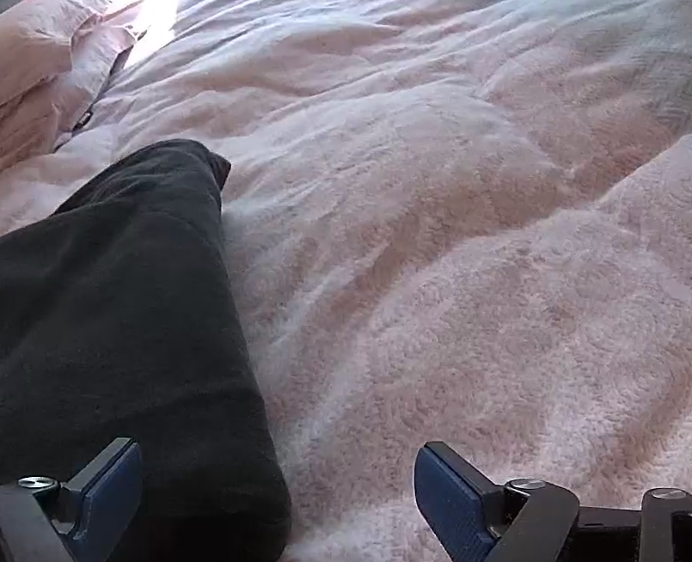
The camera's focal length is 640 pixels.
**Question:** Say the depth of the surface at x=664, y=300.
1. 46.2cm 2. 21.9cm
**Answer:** 2

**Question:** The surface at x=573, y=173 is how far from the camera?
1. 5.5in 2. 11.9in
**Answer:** 2

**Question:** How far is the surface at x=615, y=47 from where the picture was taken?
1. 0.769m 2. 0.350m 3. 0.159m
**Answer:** 2

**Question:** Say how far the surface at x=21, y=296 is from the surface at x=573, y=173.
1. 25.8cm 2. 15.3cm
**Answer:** 1

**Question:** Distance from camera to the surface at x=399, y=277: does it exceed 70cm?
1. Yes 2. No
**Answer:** 2

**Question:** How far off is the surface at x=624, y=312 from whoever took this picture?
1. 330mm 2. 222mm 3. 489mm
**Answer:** 2

